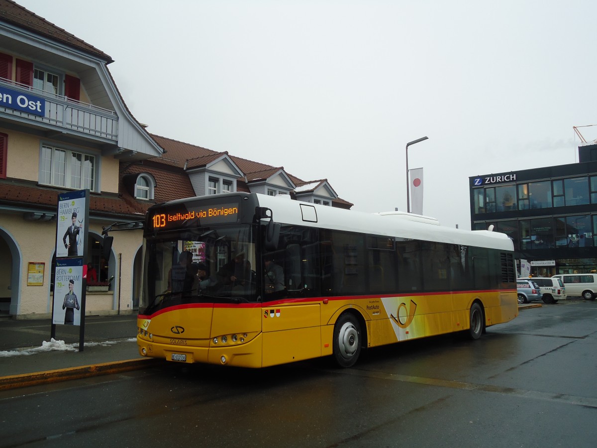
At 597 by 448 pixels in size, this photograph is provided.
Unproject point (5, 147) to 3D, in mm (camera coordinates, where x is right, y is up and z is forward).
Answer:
(-9893, 2597, 17797)

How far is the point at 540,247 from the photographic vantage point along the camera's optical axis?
55312 millimetres

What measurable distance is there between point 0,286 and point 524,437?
20.1m

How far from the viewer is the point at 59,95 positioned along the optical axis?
762 inches

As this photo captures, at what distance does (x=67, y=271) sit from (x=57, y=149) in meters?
9.81

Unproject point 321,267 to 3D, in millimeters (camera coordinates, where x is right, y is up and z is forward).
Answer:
(397, -739, 9047)

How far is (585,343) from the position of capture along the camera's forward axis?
13.1 metres

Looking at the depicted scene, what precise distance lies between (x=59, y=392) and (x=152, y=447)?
136 inches

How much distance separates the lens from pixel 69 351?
10.9m

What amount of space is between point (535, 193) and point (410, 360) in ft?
169

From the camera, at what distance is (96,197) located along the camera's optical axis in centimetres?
2073

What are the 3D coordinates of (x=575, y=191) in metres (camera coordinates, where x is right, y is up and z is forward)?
(28.45, 3.35, 54.12)

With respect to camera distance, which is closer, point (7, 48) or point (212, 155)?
point (7, 48)

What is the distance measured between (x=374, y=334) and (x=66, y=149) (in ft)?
49.1

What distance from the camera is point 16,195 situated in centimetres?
1744

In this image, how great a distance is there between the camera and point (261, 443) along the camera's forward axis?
5227mm

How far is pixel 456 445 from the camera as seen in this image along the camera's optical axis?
5.19m

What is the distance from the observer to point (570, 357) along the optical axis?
10797 millimetres

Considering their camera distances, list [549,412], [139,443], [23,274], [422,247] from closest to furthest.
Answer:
[139,443] < [549,412] < [422,247] < [23,274]

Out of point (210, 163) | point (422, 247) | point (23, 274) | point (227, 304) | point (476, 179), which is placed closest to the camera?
point (227, 304)

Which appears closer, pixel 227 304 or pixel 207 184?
pixel 227 304

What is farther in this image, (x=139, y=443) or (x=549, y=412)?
(x=549, y=412)

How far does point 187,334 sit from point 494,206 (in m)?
56.4
